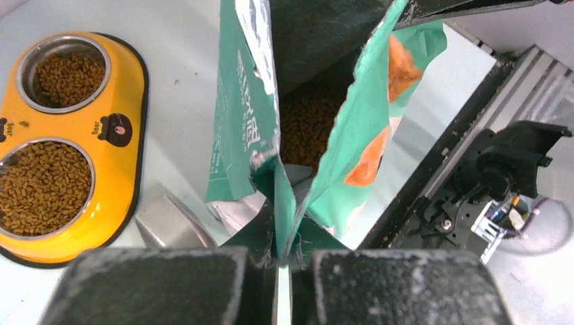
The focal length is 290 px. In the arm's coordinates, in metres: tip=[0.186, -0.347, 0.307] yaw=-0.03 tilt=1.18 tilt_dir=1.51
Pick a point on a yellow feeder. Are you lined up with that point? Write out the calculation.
Yellow feeder: pixel (100, 125)
Spot straight below the gripper: (275, 235)
Gap right in the picture ~ -0.253 m
Gap up in the picture ~ 0.150 m
Picture right, in the arm's axes = (cos(yaw), sin(yaw)) = (cos(-0.03), sin(-0.03)) = (1.000, -0.030)
Picture up, in the arm's axes = (-sin(yaw), cos(yaw)) = (0.030, 1.000)
Move = gap right * picture right + gap up * picture up = -0.253 * (1.000, -0.030) + 0.150 * (0.030, 1.000) = (-0.248, 0.158) m
New position = tip + move = (0.186, -0.347) + (-0.248, 0.158) = (-0.062, -0.189) m
Length of the move = sqrt((-0.248)**2 + 0.158**2) = 0.294 m
Lined up (within 0.02 m)? 0.294 >= 0.02, so no
